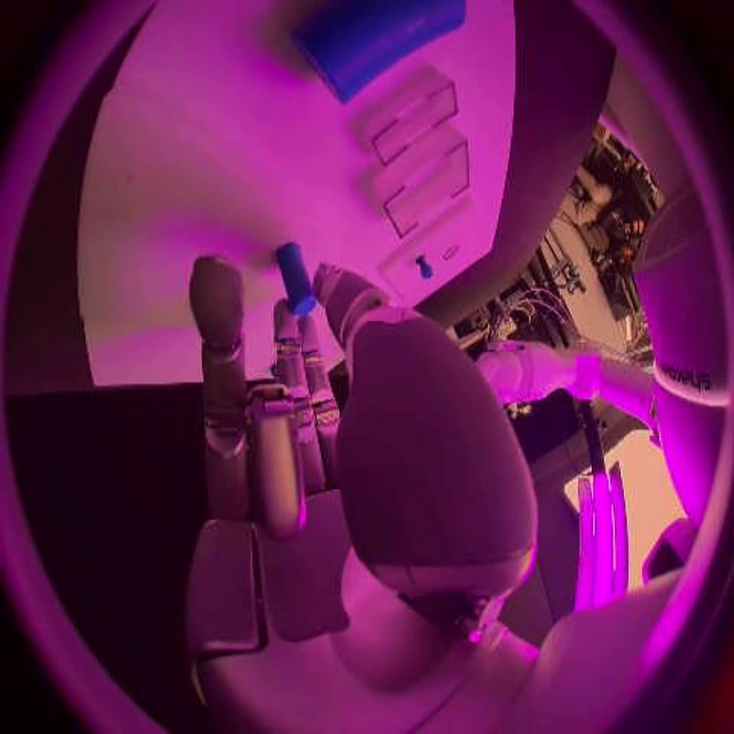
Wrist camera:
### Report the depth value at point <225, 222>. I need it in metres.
0.094

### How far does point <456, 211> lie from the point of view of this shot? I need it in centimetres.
17.6

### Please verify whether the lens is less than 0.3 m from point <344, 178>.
Yes.

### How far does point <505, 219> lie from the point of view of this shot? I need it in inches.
9.0

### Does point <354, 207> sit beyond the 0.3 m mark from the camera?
No.

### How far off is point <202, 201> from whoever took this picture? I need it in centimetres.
7.6

